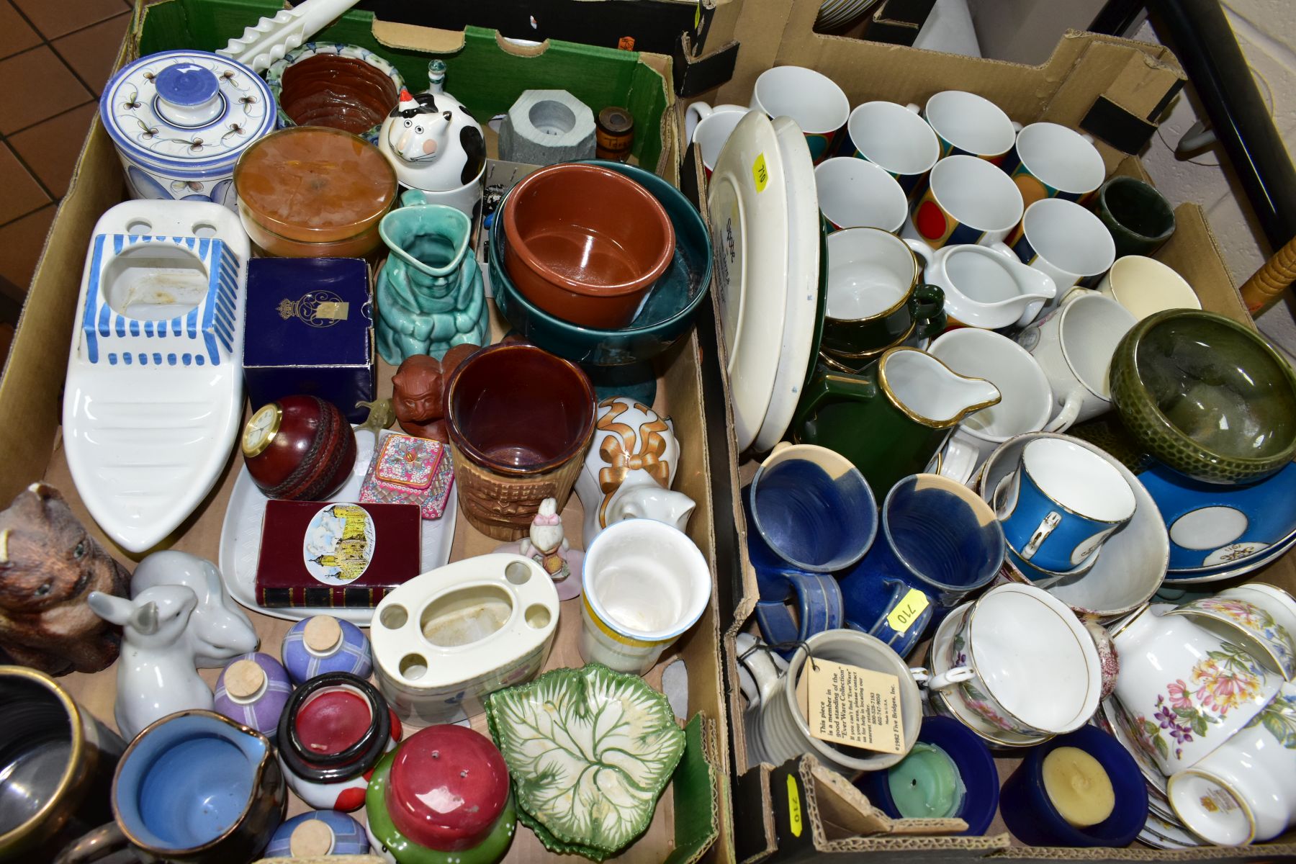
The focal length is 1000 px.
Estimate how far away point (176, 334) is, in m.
0.582
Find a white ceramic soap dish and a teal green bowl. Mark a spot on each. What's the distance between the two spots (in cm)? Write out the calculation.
White ceramic soap dish: at (155, 364), depth ~ 59.2 cm
Teal green bowl: at (654, 311), depth ~ 63.4 cm
Gap in the image plane ~ 29.9 cm
Depth gap = 63.4 - 59.2 = 4.2 cm
Total distance = sqrt(gap in the image plane**2 + depth gap**2) = sqrt(29.9**2 + 4.2**2) = 30.2 cm
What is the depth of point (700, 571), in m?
0.542
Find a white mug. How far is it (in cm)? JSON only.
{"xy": [784, 710], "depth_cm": 52.6}
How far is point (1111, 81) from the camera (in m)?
0.793
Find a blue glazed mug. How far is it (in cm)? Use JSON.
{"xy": [805, 535], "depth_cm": 63.2}
